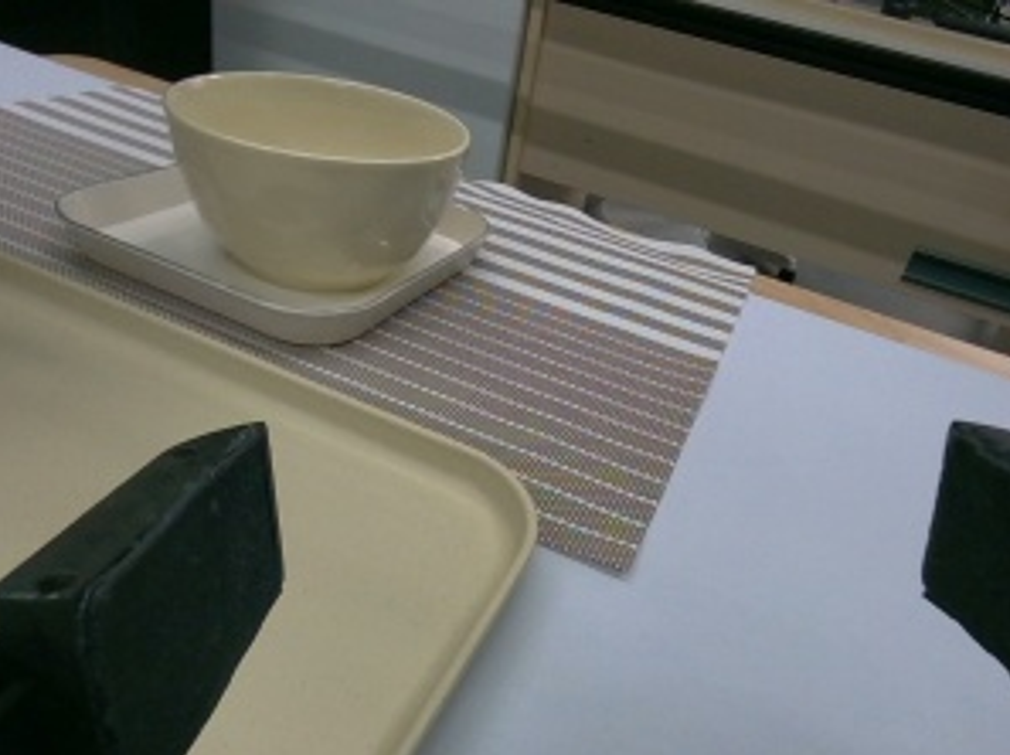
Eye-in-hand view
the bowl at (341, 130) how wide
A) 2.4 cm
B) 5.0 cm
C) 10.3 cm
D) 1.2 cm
C)
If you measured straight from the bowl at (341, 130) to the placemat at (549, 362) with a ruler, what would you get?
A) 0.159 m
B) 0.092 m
A)
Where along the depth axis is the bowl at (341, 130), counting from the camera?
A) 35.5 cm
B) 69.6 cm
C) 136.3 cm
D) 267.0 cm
A)
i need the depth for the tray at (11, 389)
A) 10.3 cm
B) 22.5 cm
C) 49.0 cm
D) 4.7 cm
B)
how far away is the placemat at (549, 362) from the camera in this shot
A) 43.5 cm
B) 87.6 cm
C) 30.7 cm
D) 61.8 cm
C)
